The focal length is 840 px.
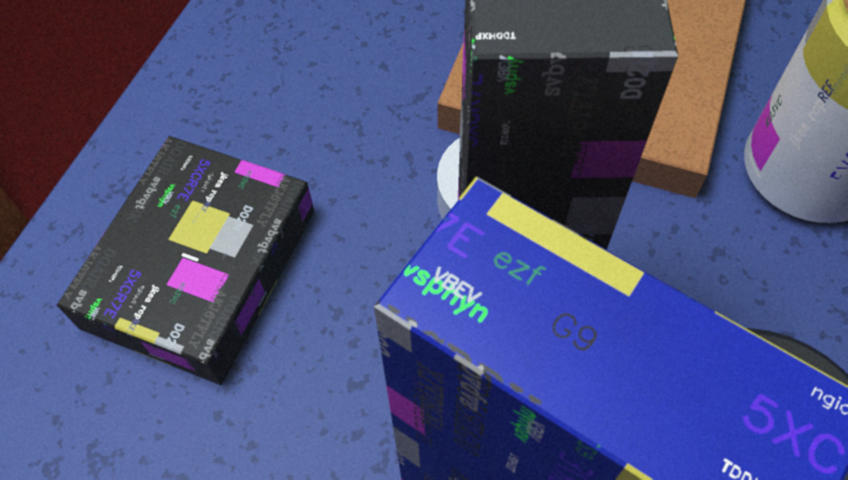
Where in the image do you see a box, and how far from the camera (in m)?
(563,102), 0.193 m

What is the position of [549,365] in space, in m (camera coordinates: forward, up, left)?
(0.163, -0.024, -0.024)

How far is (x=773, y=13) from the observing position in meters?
0.438

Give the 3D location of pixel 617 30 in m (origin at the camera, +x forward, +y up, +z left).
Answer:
(0.183, 0.046, -0.042)

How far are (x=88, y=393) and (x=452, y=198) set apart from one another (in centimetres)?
17.1

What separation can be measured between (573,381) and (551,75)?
68 mm

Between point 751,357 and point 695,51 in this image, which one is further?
point 695,51

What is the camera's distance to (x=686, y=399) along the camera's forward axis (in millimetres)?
159

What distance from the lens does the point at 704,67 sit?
394 millimetres

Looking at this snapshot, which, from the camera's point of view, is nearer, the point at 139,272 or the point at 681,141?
the point at 139,272

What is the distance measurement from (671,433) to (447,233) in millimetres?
59

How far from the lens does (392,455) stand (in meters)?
0.329

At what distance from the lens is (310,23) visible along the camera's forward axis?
43.9cm

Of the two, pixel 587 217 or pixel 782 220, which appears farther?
pixel 782 220

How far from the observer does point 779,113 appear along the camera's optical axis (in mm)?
347

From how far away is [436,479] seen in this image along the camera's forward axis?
0.263 m

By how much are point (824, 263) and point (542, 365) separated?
0.255 m

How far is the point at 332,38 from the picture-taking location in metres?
0.434
